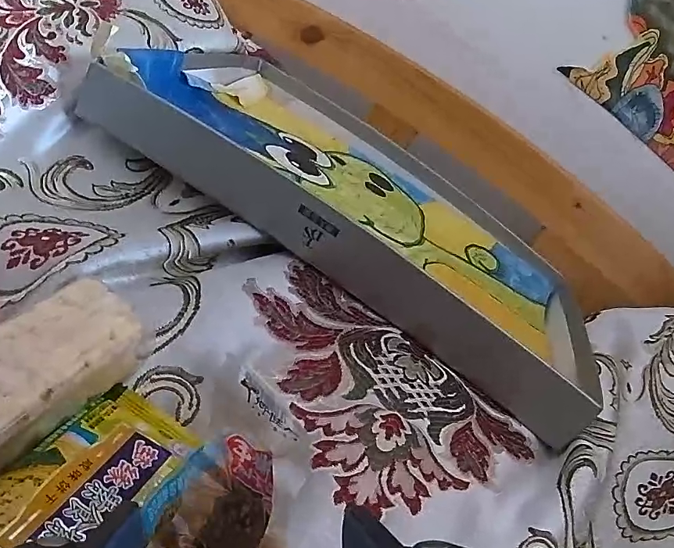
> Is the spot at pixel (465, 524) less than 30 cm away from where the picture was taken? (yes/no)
yes
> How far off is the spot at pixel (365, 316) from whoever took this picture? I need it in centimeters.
Maybe 30.6 cm.
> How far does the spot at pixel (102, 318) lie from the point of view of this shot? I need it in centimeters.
About 19.3 cm from the camera.
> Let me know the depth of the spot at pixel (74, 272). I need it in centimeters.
Maybe 22.4 cm.
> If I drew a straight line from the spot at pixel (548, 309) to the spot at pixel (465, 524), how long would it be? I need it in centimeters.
Approximately 30.4 cm.
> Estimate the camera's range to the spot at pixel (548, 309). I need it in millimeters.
Close to 497 mm.
